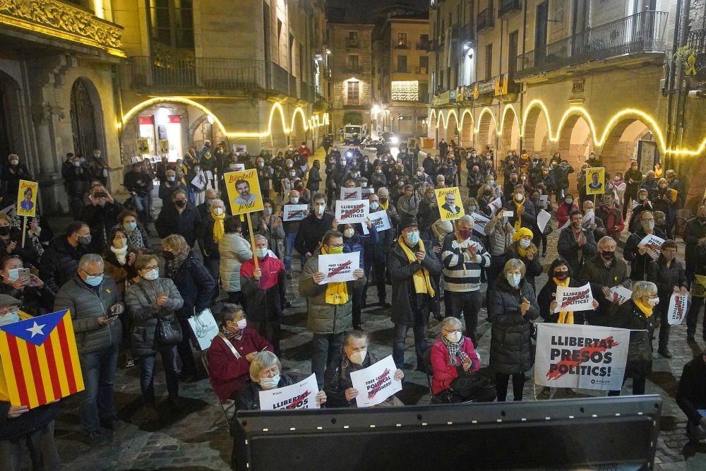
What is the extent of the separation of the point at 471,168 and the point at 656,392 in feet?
42.8

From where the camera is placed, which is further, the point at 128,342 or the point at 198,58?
the point at 198,58

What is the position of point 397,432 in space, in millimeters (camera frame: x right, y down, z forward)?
(190, 837, 2311)

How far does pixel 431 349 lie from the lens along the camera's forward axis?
5137mm

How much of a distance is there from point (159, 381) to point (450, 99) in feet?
125

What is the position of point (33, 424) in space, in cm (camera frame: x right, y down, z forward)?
(-257, 152, 438)

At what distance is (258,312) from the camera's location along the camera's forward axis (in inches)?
266

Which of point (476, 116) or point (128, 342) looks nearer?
point (128, 342)

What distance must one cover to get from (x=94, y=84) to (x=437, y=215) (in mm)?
14949

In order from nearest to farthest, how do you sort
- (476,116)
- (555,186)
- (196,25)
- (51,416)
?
1. (51,416)
2. (555,186)
3. (196,25)
4. (476,116)

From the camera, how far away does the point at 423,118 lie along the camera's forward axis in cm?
7025

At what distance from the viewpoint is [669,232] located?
450 inches

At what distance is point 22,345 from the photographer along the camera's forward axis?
413 cm

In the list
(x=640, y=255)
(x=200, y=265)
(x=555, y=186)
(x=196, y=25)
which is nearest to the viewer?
(x=200, y=265)

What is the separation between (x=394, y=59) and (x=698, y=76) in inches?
2236

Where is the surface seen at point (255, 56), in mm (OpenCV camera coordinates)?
(-4286, -7917, 24016)

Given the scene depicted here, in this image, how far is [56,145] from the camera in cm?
1644

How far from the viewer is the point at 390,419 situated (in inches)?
92.3

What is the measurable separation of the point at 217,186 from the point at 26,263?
15.5m

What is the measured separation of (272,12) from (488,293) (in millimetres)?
25423

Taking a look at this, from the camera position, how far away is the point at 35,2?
13680mm

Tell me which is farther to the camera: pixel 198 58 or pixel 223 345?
pixel 198 58

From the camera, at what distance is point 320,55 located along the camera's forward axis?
54062mm
